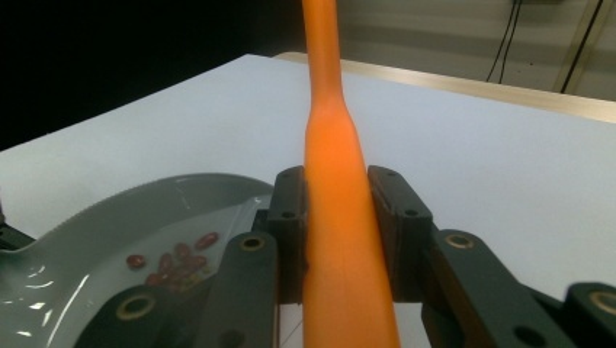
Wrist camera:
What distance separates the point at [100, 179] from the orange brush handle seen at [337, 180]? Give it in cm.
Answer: 28.6
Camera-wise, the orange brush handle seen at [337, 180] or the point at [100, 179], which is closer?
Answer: orange brush handle seen at [337, 180]
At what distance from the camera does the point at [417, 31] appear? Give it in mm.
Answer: 1335
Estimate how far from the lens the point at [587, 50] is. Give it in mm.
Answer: 1081
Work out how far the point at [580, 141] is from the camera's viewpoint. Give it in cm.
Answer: 27.2
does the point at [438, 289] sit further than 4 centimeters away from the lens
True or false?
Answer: True
